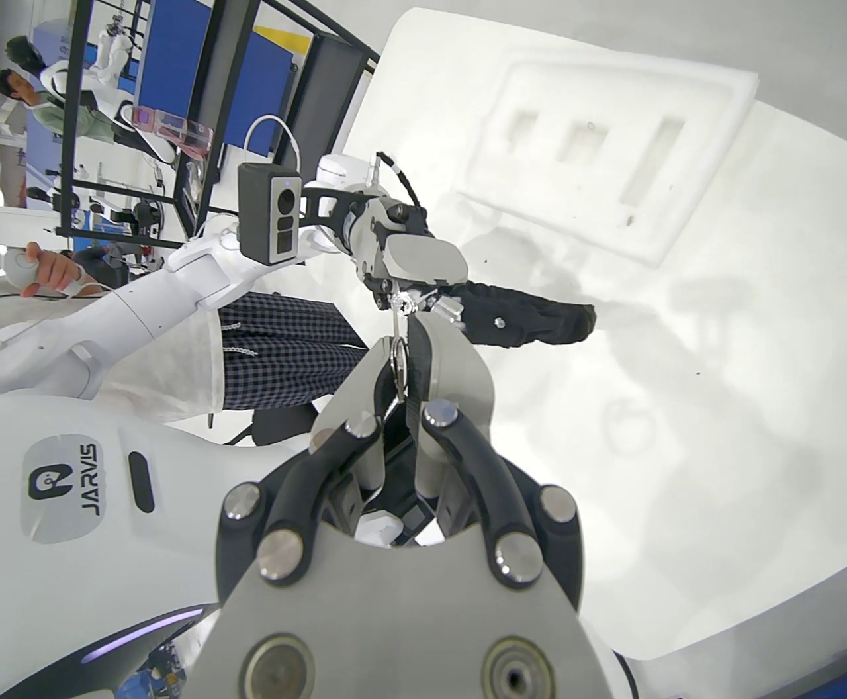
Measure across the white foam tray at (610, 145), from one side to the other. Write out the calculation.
Physical size ≈ 21.8 cm
Edge pixels: (569, 235), (635, 55)
Size in the image = √((635 - 569)² + (235 - 55)²) = 192 px
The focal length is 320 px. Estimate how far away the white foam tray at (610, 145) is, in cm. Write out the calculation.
Depth = focal length × physical size / size in the image = 320 × 21.8 / 192 = 36.3 cm
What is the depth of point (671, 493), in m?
0.35
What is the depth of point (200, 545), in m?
0.33
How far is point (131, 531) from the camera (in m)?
0.27
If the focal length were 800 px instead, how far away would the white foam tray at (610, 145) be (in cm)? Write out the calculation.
Depth = focal length × physical size / size in the image = 800 × 21.8 / 192 = 90.8 cm
